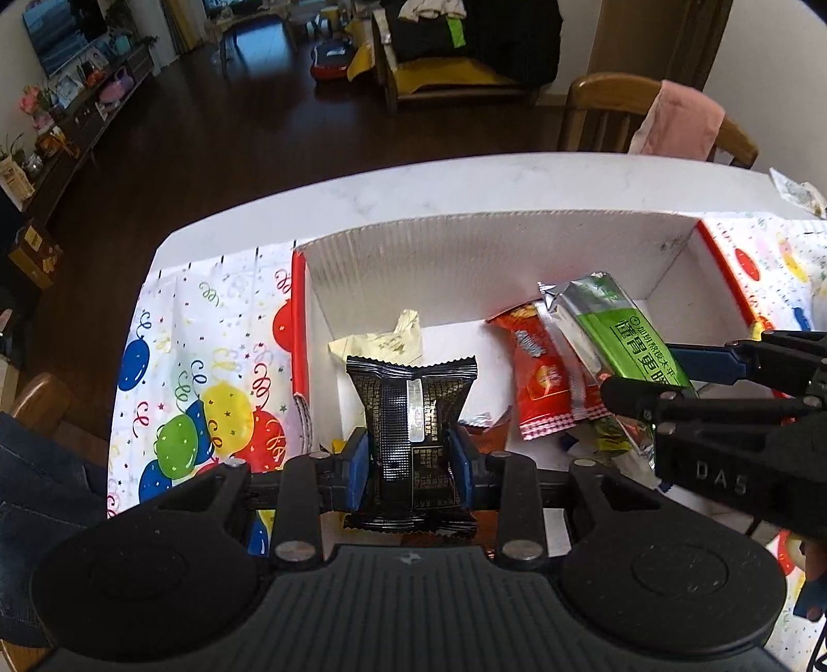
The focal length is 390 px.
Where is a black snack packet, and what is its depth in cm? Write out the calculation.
Position in the image: (412, 405)
Endpoints: (410, 532), (411, 366)
Size in the image = √((411 − 410)² + (532 − 366)²) = 166 px
Actual size ≈ 6.5 cm
Depth = focal length × actual size ÷ size in the image = 390 × 6.5 ÷ 166 = 15.3 cm
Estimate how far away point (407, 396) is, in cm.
15.0
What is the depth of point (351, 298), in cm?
25.2
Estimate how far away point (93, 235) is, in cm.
145.4
